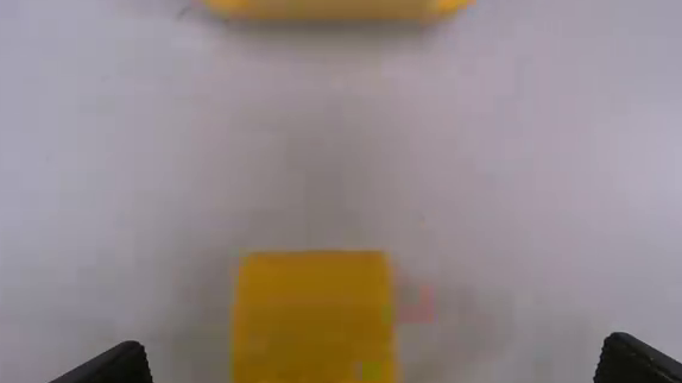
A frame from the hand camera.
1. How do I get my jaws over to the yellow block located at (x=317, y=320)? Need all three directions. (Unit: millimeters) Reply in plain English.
It's 10 mm to the left, 15 mm up and 4 mm back.
